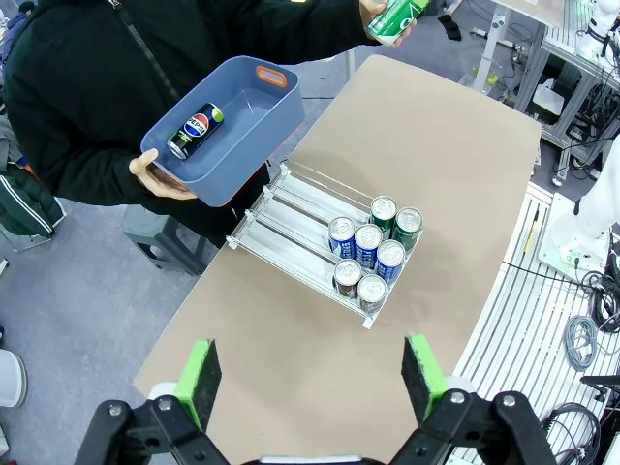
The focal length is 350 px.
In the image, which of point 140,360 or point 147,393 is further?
point 140,360

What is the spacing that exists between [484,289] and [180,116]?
0.736 meters

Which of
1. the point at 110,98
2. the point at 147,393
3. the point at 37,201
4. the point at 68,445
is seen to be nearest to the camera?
the point at 110,98

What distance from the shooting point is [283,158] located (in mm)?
2018

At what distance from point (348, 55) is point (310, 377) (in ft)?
4.072

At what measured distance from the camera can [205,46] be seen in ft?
2.098

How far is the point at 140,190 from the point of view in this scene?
0.605 meters

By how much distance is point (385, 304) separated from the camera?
0.721 metres

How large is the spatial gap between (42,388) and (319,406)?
201.7cm

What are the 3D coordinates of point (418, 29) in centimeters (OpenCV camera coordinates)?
(87.3, -166.9, 239.2)

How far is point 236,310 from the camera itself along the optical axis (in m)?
0.753

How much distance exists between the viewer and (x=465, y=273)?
725mm

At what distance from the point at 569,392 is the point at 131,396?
189.3 centimetres

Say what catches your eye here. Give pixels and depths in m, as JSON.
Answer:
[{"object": "dispenser lanes", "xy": [286, 208], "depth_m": 0.832}, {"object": "bin", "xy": [254, 106], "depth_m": 0.691}]

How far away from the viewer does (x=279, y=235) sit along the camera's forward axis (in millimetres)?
807

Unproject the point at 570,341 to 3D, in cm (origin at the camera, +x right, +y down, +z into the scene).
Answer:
(70.0, 28.7, 72.5)

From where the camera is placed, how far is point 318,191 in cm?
84.1

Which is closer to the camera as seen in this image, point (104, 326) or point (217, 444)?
point (217, 444)
